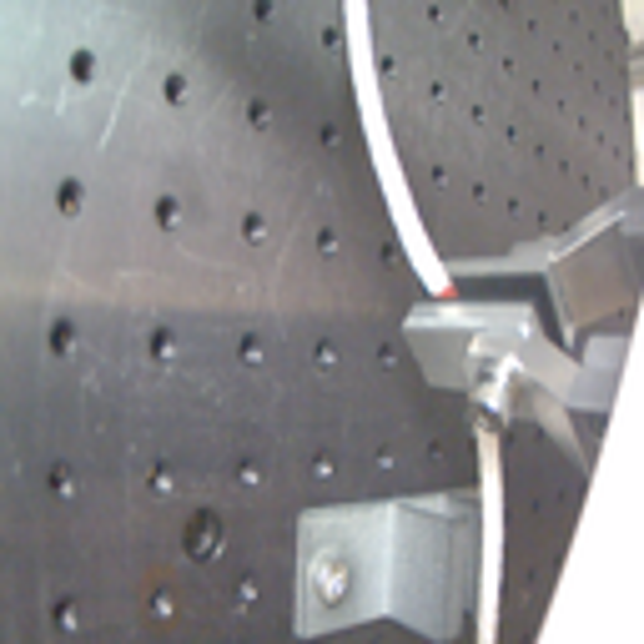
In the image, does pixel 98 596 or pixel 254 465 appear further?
pixel 254 465

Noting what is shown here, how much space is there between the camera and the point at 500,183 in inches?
8.26

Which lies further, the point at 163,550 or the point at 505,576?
the point at 505,576

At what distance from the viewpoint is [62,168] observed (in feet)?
0.372

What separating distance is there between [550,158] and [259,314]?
16.8 centimetres

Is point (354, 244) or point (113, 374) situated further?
point (354, 244)

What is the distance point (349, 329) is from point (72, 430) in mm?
83

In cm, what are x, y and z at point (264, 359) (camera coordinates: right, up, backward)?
(-1.5, -0.7, -14.5)

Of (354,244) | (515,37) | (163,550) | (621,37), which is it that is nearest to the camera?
(163,550)

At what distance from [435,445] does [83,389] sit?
0.402ft

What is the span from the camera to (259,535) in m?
0.143

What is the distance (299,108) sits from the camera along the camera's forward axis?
0.499 ft

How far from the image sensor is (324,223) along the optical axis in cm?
15.7

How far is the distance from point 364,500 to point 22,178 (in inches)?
4.72

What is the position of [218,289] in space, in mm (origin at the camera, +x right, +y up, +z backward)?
(-26, 7, -137)

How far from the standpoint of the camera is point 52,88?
111 millimetres

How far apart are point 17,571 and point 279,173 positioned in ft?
0.338

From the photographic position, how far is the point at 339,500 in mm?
159

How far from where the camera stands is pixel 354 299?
163 mm

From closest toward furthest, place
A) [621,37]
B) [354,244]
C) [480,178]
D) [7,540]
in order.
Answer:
[7,540], [354,244], [480,178], [621,37]

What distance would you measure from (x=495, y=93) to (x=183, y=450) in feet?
0.544

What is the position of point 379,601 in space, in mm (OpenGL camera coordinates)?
(20, -67, -165)

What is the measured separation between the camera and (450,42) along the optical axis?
19.3 centimetres
